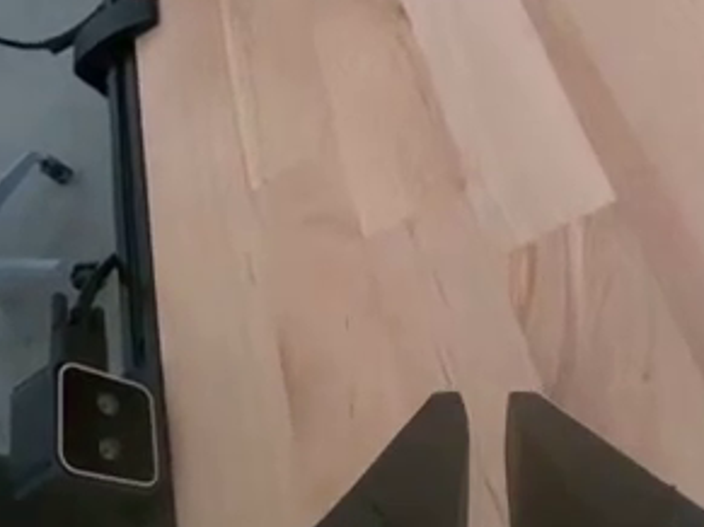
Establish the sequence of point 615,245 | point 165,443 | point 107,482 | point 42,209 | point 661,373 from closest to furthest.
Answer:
point 661,373, point 615,245, point 107,482, point 165,443, point 42,209

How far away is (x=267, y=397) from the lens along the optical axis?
0.981 ft

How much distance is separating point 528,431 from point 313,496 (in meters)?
0.191

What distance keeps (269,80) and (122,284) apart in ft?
0.381

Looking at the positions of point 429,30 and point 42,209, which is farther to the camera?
point 42,209

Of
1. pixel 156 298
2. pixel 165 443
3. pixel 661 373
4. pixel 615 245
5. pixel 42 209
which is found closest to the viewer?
pixel 661 373

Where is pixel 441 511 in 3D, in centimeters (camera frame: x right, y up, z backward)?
(0.8, -2.2, -7.0)

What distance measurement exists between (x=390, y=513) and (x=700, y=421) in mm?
175

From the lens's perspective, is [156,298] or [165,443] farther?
[156,298]

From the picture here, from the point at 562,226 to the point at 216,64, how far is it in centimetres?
21.6

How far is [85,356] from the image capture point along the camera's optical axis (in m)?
0.308

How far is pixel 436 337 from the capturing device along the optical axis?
271 millimetres

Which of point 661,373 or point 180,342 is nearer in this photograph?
point 661,373

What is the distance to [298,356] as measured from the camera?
0.299m

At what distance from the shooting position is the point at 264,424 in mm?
295

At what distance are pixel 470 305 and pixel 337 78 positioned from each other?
13.6 cm

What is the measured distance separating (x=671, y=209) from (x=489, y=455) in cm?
9.8

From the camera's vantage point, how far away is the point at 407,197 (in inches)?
11.92

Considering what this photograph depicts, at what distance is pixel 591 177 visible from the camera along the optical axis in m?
0.264

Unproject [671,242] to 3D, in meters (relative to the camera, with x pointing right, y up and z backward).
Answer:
(0.101, 0.007, -0.240)

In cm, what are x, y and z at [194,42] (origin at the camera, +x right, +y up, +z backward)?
(-8.1, 11.5, -42.0)

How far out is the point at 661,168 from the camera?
25.2cm

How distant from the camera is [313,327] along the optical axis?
301 millimetres
